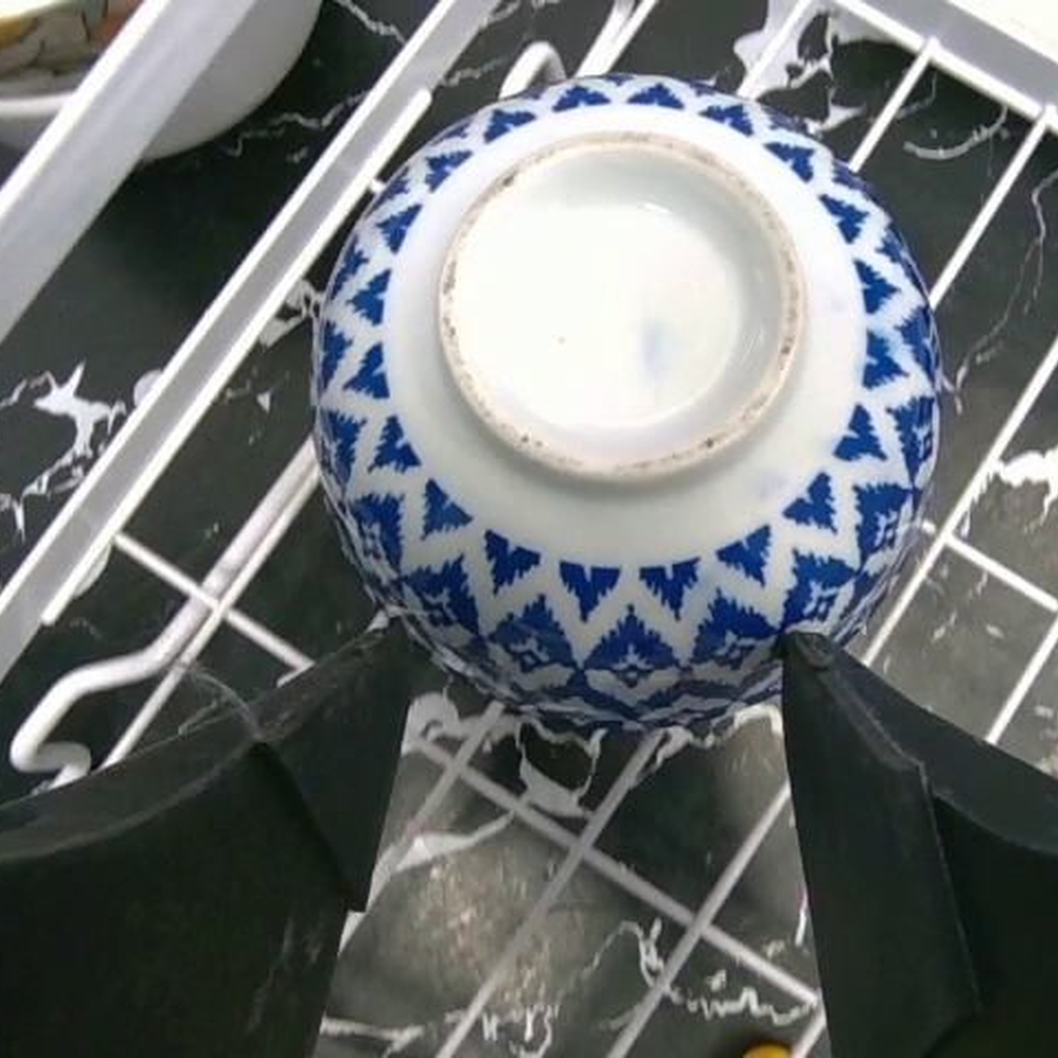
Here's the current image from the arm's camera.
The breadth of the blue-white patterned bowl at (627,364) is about 0.092 metres.
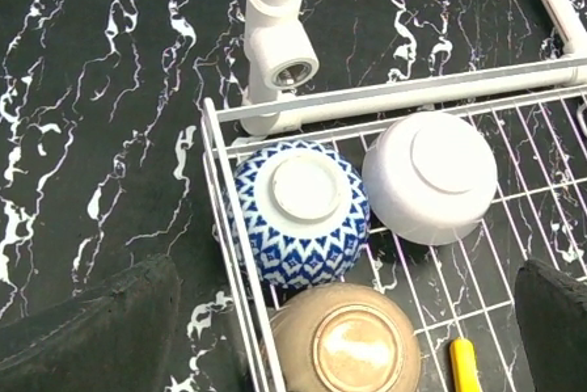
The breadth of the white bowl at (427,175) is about 0.103 metres.
